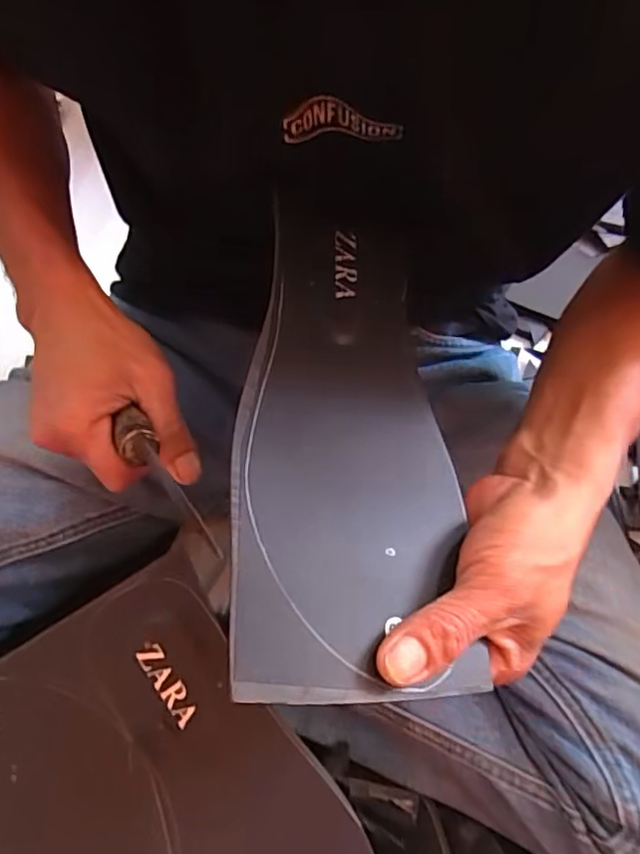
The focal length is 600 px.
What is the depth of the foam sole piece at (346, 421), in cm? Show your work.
Endpoints: (355, 230), (352, 704)
Physical span ≈ 21.7 cm
Span in the image = √((355 − 352)² + (704 − 230)²) = 474 px
Depth = focal length × physical span ÷ span in the image = 600 × 21.7 ÷ 474 = 27.5 cm
